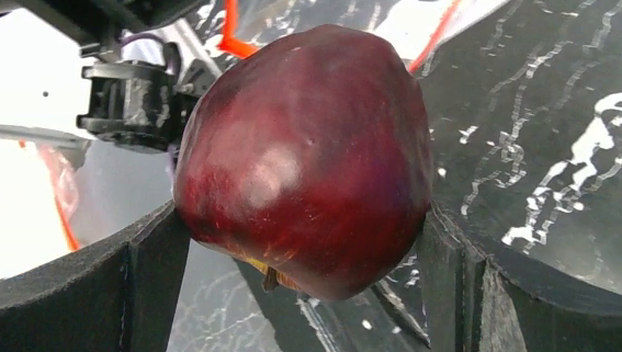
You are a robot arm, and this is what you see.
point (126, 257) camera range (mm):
101
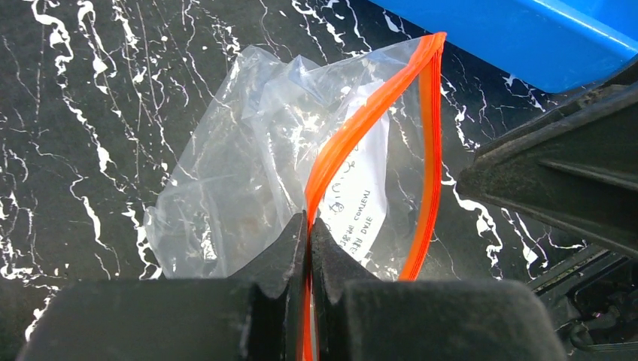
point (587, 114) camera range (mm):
114
